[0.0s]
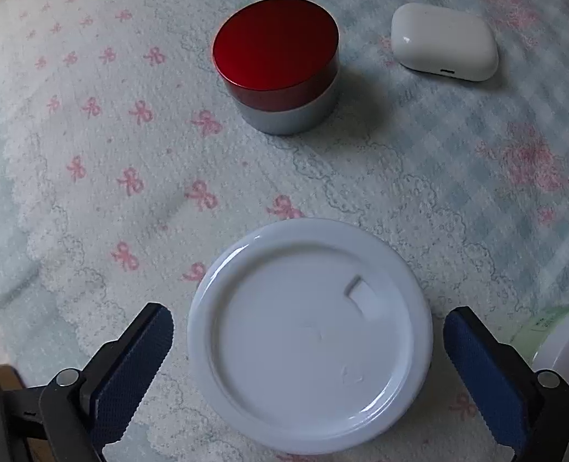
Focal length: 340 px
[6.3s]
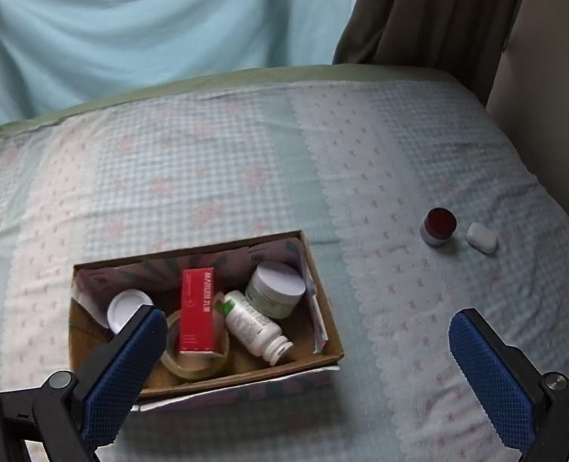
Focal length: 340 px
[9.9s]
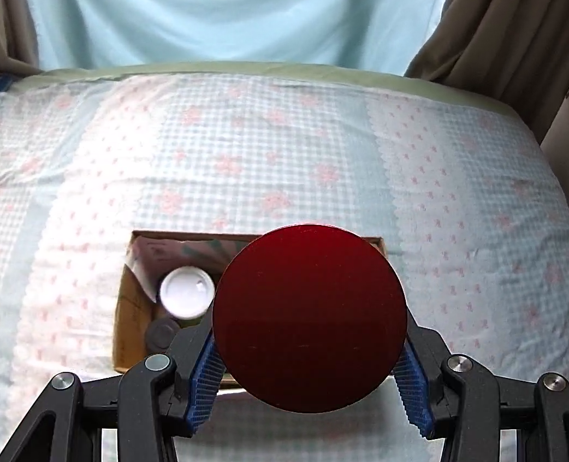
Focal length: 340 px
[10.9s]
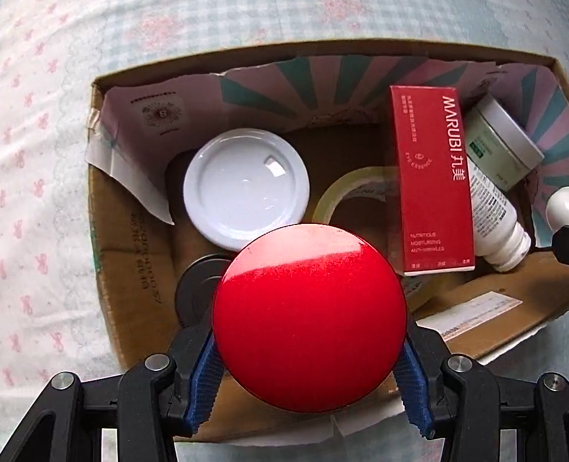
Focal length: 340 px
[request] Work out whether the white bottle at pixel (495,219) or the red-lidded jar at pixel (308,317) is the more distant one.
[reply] the white bottle
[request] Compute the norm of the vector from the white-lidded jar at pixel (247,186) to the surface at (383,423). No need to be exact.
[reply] 20 cm
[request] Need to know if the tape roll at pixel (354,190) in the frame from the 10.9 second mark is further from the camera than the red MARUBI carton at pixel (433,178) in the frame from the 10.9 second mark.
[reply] yes
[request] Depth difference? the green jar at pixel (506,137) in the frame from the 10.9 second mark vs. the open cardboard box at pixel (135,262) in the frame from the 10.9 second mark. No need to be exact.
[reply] 3 cm
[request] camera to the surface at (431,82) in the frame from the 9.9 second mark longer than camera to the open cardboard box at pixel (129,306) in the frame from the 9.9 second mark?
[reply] yes
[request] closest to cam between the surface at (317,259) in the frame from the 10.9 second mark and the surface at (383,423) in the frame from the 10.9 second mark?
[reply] the surface at (317,259) in the frame from the 10.9 second mark
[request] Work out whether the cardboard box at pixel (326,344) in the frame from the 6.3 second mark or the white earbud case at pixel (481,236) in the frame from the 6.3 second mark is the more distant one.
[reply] the white earbud case
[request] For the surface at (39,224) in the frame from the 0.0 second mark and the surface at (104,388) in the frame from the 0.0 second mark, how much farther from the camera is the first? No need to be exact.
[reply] 9 cm
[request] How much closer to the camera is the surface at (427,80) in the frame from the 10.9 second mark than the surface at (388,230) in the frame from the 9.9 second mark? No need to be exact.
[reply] 34 cm
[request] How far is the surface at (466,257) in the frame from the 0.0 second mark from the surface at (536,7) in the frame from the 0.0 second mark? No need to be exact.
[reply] 19 cm
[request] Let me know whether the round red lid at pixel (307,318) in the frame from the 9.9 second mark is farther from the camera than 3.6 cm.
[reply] yes
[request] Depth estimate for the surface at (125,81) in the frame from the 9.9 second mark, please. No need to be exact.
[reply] 68 cm
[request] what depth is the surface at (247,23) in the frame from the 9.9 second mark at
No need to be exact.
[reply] 85 cm
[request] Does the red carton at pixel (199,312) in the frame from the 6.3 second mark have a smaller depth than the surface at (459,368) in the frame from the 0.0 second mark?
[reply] no
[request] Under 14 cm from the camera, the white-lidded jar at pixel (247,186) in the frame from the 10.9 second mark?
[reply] no
